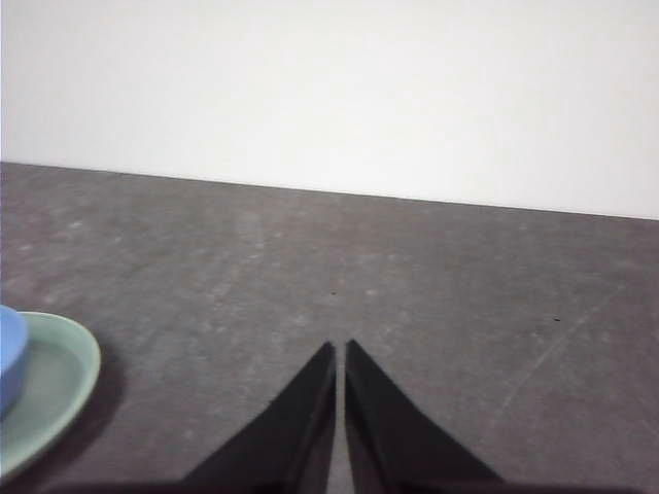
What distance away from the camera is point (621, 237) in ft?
2.109

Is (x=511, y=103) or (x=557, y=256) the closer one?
(x=557, y=256)

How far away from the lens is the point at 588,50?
613 millimetres

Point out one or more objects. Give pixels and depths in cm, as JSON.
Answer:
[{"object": "bowl", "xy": [11, 360], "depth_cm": 30.8}]

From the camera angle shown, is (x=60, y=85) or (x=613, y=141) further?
(x=60, y=85)

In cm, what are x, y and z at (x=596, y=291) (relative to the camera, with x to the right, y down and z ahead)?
(28.8, 5.1, 52.0)

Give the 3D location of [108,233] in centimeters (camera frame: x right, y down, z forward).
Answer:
(-29.8, -1.6, 60.7)

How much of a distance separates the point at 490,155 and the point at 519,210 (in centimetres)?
9.8

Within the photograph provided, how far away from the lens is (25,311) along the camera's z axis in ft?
1.496

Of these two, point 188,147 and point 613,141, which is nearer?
point 613,141

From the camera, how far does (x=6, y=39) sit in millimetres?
729

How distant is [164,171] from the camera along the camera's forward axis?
78.8cm

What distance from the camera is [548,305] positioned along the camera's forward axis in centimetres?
49.3

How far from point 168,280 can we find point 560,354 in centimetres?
40.4

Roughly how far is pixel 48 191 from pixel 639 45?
33.95 inches

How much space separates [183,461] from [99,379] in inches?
4.63

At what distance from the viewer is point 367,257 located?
1.872 ft

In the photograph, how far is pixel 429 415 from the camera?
356mm
